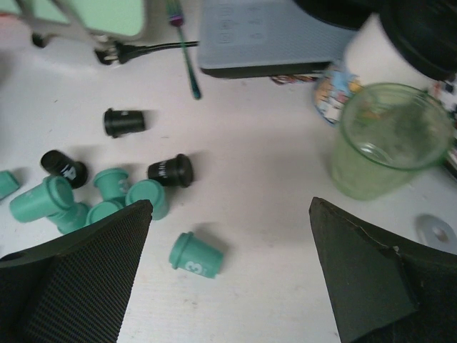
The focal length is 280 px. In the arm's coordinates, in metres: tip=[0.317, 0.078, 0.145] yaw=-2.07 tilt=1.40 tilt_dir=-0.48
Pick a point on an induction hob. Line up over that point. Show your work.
Induction hob: at (272, 36)
Spot straight below the gripper: (241, 262)
Offset right in the picture ≈ 0.047 m
Offset up in the picture ≈ 0.250 m
Picture right, in the arm's axes = (cos(yaw), sin(yaw)) = (cos(-2.07), sin(-2.07)) = (-0.479, -0.878)
Picture up, in the arm's axes = (-sin(yaw), cos(yaw)) = (0.878, -0.479)
Move = offset right · picture right + offset up · picture up = 0.047 · (-0.479, -0.878) + 0.250 · (0.878, -0.479) = (0.197, -0.161) m
Target = tip + move = (0.317, 0.078) + (0.197, -0.161) = (0.514, -0.083) m
Distance to move = √(0.197² + (-0.161)²) = 0.254 m
Lined up to begin with (within 0.02 m)? 0.254 ≥ 0.02, so no
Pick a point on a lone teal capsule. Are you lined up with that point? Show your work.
Lone teal capsule: at (193, 256)
Spot straight below the gripper: (241, 262)
Offset right in the picture ≈ -0.039 m
Offset up in the picture ≈ 0.000 m
Picture right, in the arm's axes = (cos(yaw), sin(yaw)) = (cos(-2.07), sin(-2.07)) = (-0.479, -0.878)
Picture up, in the arm's axes = (-sin(yaw), cos(yaw)) = (0.878, -0.479)
Move = offset right · picture right + offset up · picture up = -0.039 · (-0.479, -0.878) + 0.000 · (0.878, -0.479) = (0.019, 0.034) m
Target = tip + move = (0.317, 0.078) + (0.019, 0.034) = (0.336, 0.112) m
Distance to move = √(0.019² + 0.034²) = 0.039 m
Lined up (within 0.02 m)? 0.039 ≥ 0.02, so no
